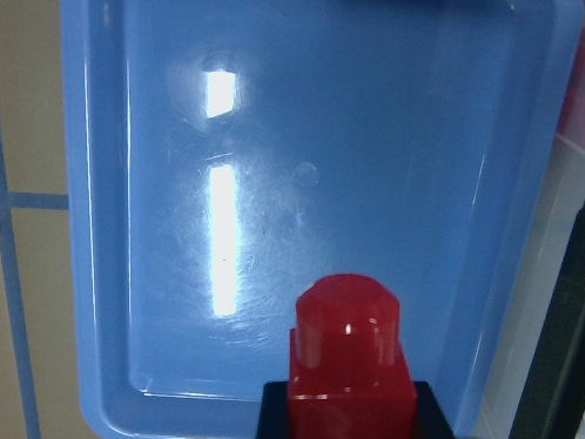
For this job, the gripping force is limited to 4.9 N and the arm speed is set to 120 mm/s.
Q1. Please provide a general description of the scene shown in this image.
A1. The image shows a shallow blue tray with rounded corners and a raised rim, with bright reflections of light on its smooth surface. A glossy red object extends into the view from the bottom edge, in front of the tray. A tan surface with blue lines is visible on the left, and red, pale and dark areas appear along the right side.

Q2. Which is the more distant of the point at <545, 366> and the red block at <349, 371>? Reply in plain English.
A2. Looks like the point at <545, 366>.

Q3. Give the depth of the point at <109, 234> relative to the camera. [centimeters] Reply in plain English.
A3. Approximately 34.2 cm.

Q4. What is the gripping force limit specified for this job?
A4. The gripping force limit specified for this job is 4.9 N.

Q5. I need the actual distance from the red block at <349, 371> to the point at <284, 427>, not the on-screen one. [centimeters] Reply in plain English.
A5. Somewhere around 2.0 cm.

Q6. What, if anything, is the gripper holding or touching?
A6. A glossy red object with a rounded top appears to be held at the bottom edge of the view, between dark parts that may be the gripper's fingers.

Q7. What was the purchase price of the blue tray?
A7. The purchase price of the tray cannot be determined from the photo.

